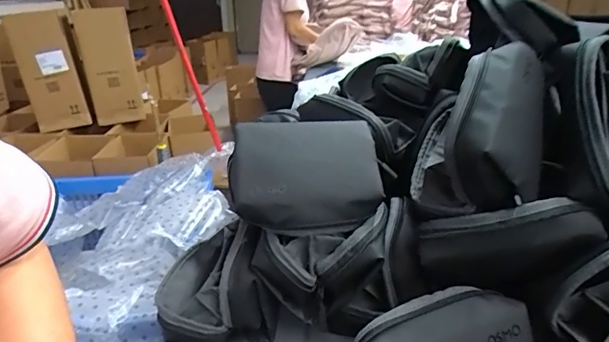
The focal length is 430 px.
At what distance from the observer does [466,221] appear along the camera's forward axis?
397 mm

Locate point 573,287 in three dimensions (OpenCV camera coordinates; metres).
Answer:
(0.213, 0.092, 0.338)

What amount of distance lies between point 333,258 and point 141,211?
133.3cm

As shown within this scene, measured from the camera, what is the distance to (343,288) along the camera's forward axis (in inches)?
18.22

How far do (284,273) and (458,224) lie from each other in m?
0.183

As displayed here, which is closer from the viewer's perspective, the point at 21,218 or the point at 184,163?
the point at 21,218

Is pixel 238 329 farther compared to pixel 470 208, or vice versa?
pixel 238 329

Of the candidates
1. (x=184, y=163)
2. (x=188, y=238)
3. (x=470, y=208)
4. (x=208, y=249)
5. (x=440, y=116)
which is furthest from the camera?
(x=184, y=163)

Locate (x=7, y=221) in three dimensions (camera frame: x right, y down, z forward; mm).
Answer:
(-176, 30, 252)

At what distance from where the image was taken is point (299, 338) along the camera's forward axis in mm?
511

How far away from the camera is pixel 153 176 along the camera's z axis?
1850mm

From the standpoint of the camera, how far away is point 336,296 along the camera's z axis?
1.543 ft

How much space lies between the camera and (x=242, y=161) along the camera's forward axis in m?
0.446

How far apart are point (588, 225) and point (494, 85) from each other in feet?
0.467

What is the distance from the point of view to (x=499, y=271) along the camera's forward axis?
0.389 meters

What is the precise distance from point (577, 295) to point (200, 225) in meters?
1.120

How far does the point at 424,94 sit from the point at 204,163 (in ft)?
4.212

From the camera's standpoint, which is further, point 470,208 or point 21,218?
point 470,208

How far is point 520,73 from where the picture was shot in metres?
0.388

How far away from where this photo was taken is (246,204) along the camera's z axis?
0.435 m

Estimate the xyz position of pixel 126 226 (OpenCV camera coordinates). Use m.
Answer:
(-0.652, 0.204, 1.565)

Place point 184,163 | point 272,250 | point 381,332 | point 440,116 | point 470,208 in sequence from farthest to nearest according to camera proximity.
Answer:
point 184,163 → point 440,116 → point 272,250 → point 470,208 → point 381,332

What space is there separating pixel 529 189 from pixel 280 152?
0.241 m
